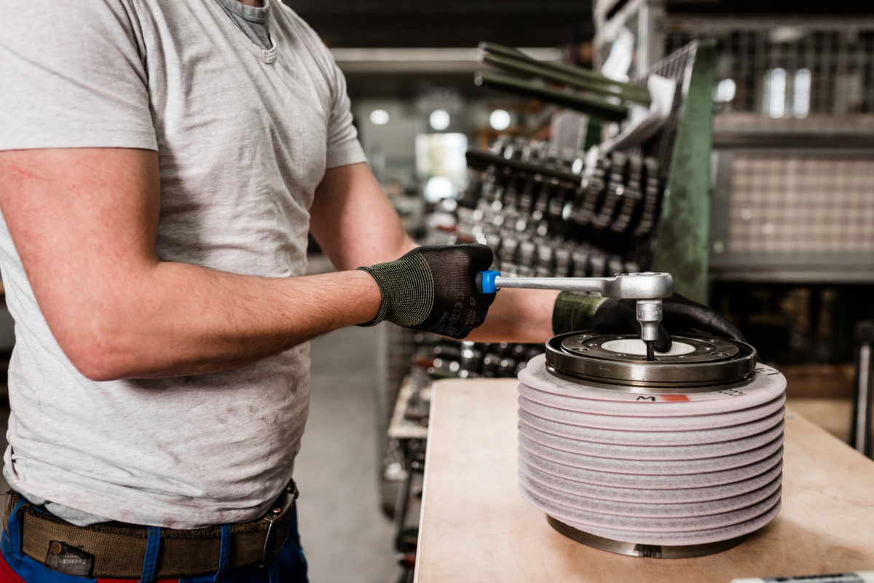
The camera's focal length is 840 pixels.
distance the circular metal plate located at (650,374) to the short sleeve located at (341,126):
22.9 inches
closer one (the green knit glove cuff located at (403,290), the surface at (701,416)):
The surface at (701,416)
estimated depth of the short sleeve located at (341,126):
44.5 inches
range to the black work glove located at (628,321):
37.3 inches
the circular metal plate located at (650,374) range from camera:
29.2 inches
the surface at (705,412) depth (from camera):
28.3 inches
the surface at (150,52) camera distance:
31.4 inches
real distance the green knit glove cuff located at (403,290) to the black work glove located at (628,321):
10.3 inches
